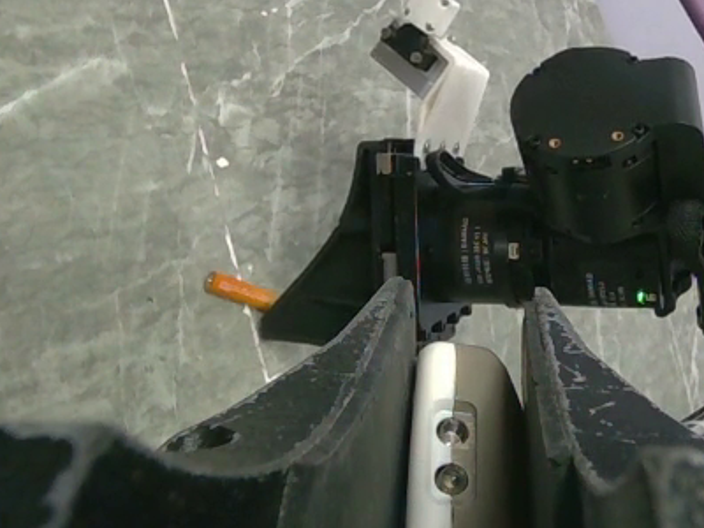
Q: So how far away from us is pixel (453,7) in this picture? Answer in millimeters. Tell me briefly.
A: Roughly 335 millimeters from the viewpoint.
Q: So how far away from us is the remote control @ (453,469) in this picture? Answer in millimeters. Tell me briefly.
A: Roughly 114 millimeters from the viewpoint.
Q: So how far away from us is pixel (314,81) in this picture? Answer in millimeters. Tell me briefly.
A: Roughly 508 millimeters from the viewpoint.
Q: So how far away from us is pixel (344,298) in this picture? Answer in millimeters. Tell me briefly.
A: Roughly 382 millimeters from the viewpoint.
